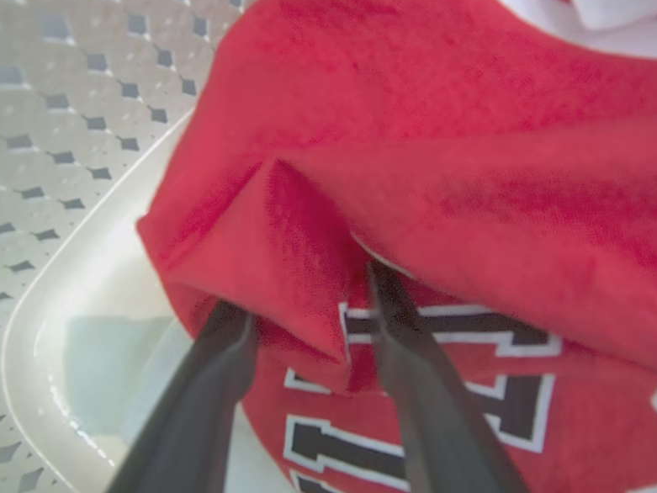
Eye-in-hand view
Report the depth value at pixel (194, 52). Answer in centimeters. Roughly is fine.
13 cm
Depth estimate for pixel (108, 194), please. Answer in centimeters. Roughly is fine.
15 cm
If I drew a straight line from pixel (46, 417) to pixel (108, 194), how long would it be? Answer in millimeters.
85 mm
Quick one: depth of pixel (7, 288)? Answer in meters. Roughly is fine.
0.14 m
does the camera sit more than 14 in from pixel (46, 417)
no
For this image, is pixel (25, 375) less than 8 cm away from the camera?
no
